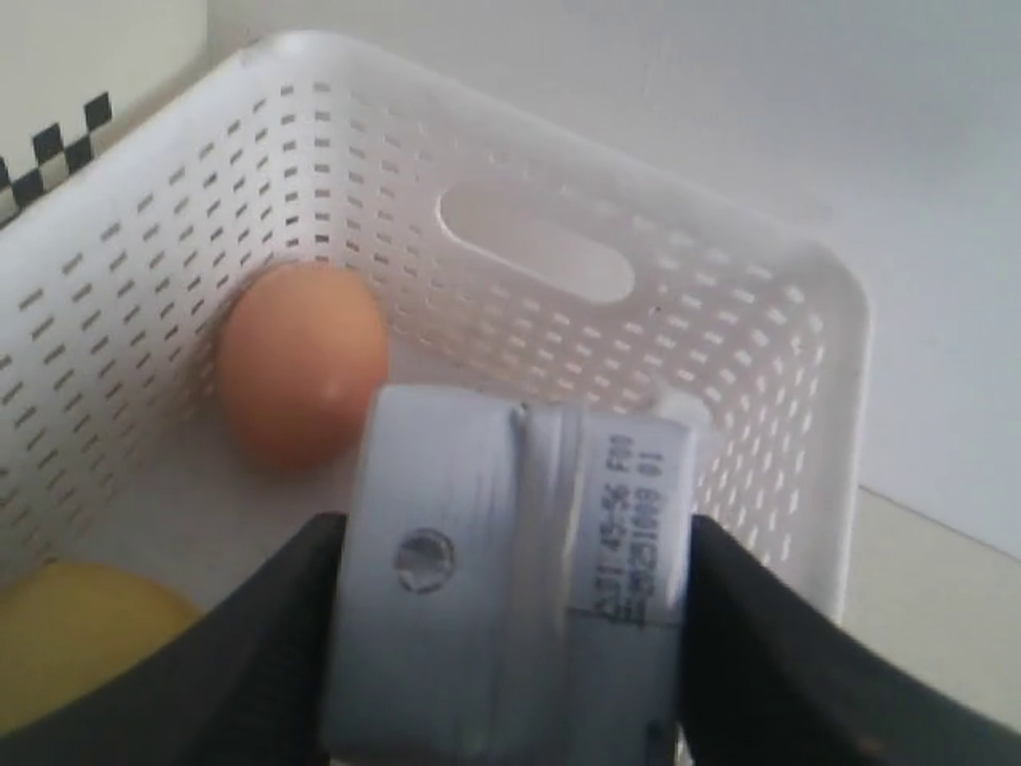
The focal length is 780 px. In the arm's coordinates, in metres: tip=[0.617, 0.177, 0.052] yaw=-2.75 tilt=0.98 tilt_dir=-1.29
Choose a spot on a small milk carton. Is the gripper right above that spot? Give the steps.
Small milk carton: pixel (480, 640)
Spot straight below the gripper: (517, 572)
Gap right in the image ≈ -0.009 m
Gap up in the image ≈ -0.017 m
Image right, in the arm's axes = (cos(yaw), sin(yaw)) = (cos(-2.75), sin(-2.75)) = (-0.924, -0.382)
Image up, in the arm's axes = (-sin(yaw), cos(yaw)) = (0.382, -0.924)
Move = gap right · image right + gap up · image up = -0.009 · (-0.924, -0.382) + (-0.017) · (0.382, -0.924) = (0.002, 0.019) m
New position = tip + move = (0.617, 0.177) + (0.002, 0.019) = (0.619, 0.196) m
Distance to move = √(0.002² + 0.019²) = 0.019 m
Lined up (within 0.02 m)? 0.019 < 0.02, so yes
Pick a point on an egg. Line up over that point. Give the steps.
Egg: pixel (300, 364)
Spot straight below the gripper: (517, 572)
Gap right in the image ≈ -0.044 m
Gap up in the image ≈ 0.065 m
Image right, in the arm's axes = (cos(yaw), sin(yaw)) = (cos(-2.75), sin(-2.75)) = (-0.924, -0.382)
Image up, in the arm's axes = (-sin(yaw), cos(yaw)) = (0.382, -0.924)
Move = gap right · image right + gap up · image up = -0.044 · (-0.924, -0.382) + 0.065 · (0.382, -0.924) = (0.065, -0.043) m
New position = tip + move = (0.617, 0.177) + (0.065, -0.043) = (0.682, 0.134) m
Distance to move = √(0.065² + (-0.043)²) = 0.078 m
Already lined up (within 0.02 m)? 0.078 ≥ 0.02, so no
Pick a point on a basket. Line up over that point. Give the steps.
Basket: pixel (527, 160)
Spot straight below the gripper: (517, 572)
Gap right in the image ≈ 0.003 m
Gap up in the image ≈ 0.099 m
Image right, in the arm's axes = (cos(yaw), sin(yaw)) = (cos(-2.75), sin(-2.75)) = (-0.924, -0.382)
Image up, in the arm's axes = (-sin(yaw), cos(yaw)) = (0.382, -0.924)
Move = gap right · image right + gap up · image up = 0.003 · (-0.924, -0.382) + 0.099 · (0.382, -0.924) = (0.035, -0.093) m
New position = tip + move = (0.617, 0.177) + (0.035, -0.093) = (0.652, 0.084) m
Distance to move = √(0.035² + (-0.093)²) = 0.099 m
Already lined up (within 0.02 m)? 0.099 ≥ 0.02, so no
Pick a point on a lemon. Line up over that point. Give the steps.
Lemon: pixel (80, 640)
Spot straight below the gripper: (517, 572)
Gap right in the image ≈ -0.067 m
Gap up in the image ≈ -0.007 m
Image right, in the arm's axes = (cos(yaw), sin(yaw)) = (cos(-2.75), sin(-2.75)) = (-0.924, -0.382)
Image up, in the arm's axes = (-sin(yaw), cos(yaw)) = (0.382, -0.924)
Move = gap right · image right + gap up · image up = -0.067 · (-0.924, -0.382) + (-0.007) · (0.382, -0.924) = (0.059, 0.032) m
New position = tip + move = (0.617, 0.177) + (0.059, 0.032) = (0.676, 0.209) m
Distance to move = √(0.059² + 0.032²) = 0.067 m
Already lined up (within 0.02 m)? 0.067 ≥ 0.02, so no
